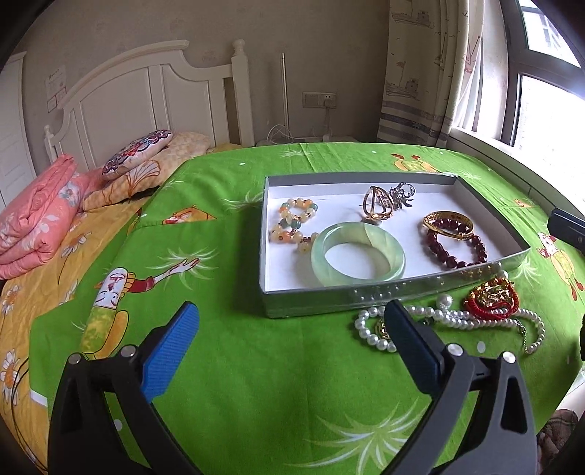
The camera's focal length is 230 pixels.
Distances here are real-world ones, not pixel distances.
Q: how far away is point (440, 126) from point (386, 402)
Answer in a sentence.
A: Point (386, 402) and point (440, 126) are 32.7 inches apart.
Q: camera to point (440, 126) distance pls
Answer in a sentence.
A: The z-distance from the camera to point (440, 126) is 22.9 inches.
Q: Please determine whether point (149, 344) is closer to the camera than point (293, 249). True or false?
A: True
